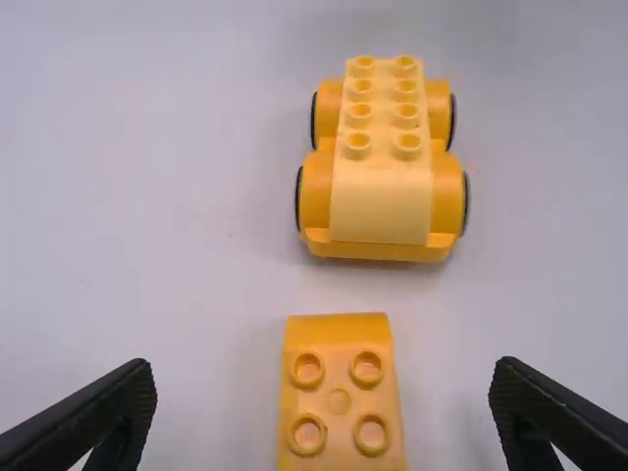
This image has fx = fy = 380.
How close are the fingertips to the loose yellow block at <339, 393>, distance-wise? ~10 mm
